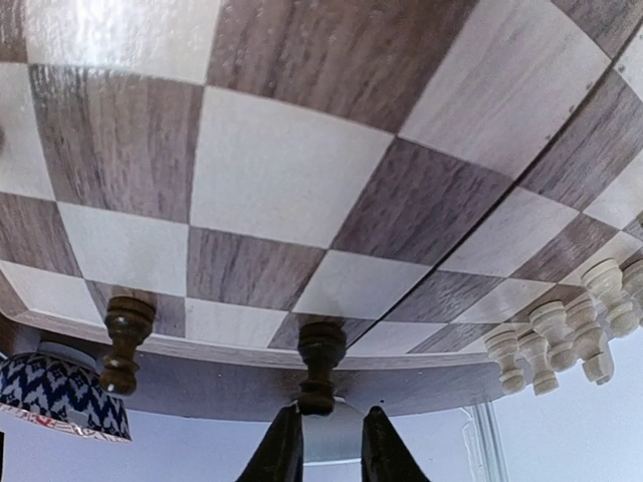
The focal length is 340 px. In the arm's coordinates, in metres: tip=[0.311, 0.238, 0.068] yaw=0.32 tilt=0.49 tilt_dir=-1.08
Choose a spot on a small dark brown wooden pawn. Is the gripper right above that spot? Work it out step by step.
Small dark brown wooden pawn: pixel (131, 316)
Where the gripper would land: (326, 373)
Error right in the image ~ -0.053 m
Error up in the image ~ 0.029 m
Image right, in the arm's axes = (cos(yaw), sin(yaw)) = (cos(0.32), sin(0.32)) = (0.949, 0.315)
Image up, in the arm's axes = (-sin(yaw), cos(yaw)) = (-0.315, 0.949)
Move = error right * image right + error up * image up = -0.053 * (0.949, 0.315) + 0.029 * (-0.315, 0.949) = (-0.059, 0.011) m
Target = tip + move = (0.311, 0.238) + (-0.059, 0.011) = (0.252, 0.249) m
Distance to move = sqrt((-0.059)**2 + 0.011**2) = 0.060 m
Lined up (within 0.02 m)? 0.060 >= 0.02, so no
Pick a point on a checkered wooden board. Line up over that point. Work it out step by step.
Checkered wooden board: pixel (409, 173)
Where the gripper would land: (326, 373)
Error right in the image ~ 0.017 m
Error up in the image ~ 0.068 m
Image right, in the arm's axes = (cos(yaw), sin(yaw)) = (cos(0.32), sin(0.32)) = (0.949, 0.315)
Image up, in the arm's axes = (-sin(yaw), cos(yaw)) = (-0.315, 0.949)
Move = error right * image right + error up * image up = 0.017 * (0.949, 0.315) + 0.068 * (-0.315, 0.949) = (-0.005, 0.070) m
Target = tip + move = (0.311, 0.238) + (-0.005, 0.070) = (0.306, 0.308) m
Distance to move = sqrt((-0.005)**2 + 0.070**2) = 0.070 m
Lined up before moving (within 0.02 m)? 0.070 >= 0.02, so no
